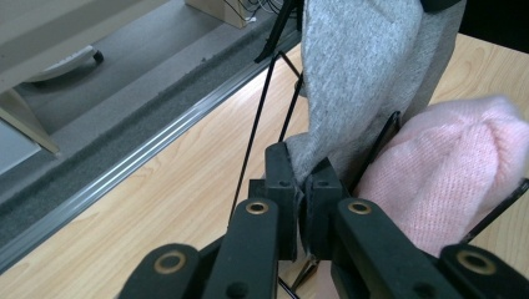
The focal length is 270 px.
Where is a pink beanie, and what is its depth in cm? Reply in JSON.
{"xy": [446, 171], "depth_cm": 11.5}
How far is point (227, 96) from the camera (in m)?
1.260
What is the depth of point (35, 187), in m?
1.093
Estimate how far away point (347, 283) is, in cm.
7.0
